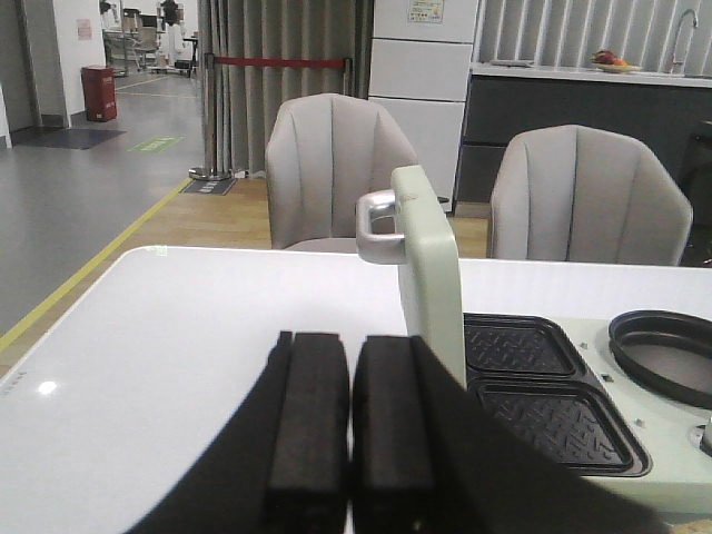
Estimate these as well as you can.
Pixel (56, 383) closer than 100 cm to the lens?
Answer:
Yep
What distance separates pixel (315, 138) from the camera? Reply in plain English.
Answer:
From the viewpoint of this photo, pixel (315, 138) is 174.5 cm away.
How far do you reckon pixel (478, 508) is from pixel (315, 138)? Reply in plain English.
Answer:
From pixel (478, 508) to pixel (315, 138) it is 172.6 cm.
